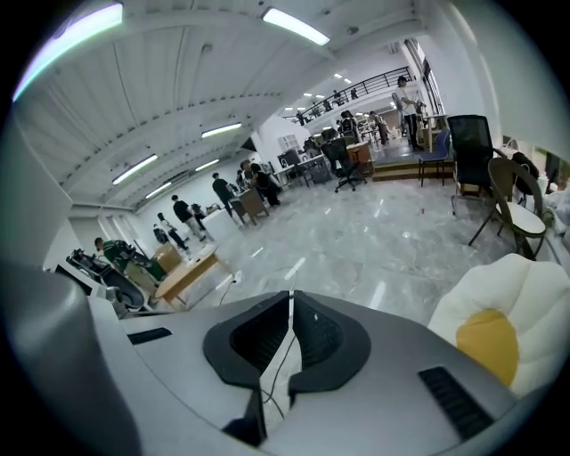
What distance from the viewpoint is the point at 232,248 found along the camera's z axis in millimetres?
2433

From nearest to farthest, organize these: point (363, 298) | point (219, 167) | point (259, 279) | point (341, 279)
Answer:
point (363, 298), point (341, 279), point (259, 279), point (219, 167)

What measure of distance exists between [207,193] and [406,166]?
20.220 feet

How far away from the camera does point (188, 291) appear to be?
69.24 inches

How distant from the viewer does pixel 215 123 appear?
2.823m

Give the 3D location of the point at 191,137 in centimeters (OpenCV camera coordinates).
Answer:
(-281.6, -258.6, 285.0)

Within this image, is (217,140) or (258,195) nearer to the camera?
(258,195)

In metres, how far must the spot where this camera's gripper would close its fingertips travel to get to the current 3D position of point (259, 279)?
1.436

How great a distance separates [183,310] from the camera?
55.28 inches

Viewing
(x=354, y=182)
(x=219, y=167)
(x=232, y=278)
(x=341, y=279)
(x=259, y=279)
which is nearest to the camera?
(x=341, y=279)

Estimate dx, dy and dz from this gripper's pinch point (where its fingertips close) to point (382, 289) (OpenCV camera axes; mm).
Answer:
(622, 360, 663)

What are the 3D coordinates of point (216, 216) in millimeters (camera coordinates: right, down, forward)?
(-1916, -315, 3179)

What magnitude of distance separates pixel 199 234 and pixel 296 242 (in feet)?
12.941

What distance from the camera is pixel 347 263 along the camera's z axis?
1108mm

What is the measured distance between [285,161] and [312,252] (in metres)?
3.988

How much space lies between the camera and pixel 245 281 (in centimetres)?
146.2

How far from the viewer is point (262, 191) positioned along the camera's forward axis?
331.9 centimetres

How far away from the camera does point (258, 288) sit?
129.4 centimetres

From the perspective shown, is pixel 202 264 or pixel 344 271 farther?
pixel 202 264

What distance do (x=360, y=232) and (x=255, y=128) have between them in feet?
16.657

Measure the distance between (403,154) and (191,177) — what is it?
6.794 metres

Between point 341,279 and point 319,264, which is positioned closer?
point 341,279

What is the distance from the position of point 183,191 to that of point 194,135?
2346 mm

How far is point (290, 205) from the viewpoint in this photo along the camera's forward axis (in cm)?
316.6

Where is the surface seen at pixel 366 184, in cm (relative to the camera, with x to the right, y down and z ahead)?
(145.3, -86.6, 236.5)

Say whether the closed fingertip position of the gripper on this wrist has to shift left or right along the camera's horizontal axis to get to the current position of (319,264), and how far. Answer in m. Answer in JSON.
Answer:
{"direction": "right", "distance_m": 0.268}

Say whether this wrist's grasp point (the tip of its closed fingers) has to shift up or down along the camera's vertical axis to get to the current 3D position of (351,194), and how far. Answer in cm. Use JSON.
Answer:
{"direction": "up", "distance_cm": 67.5}
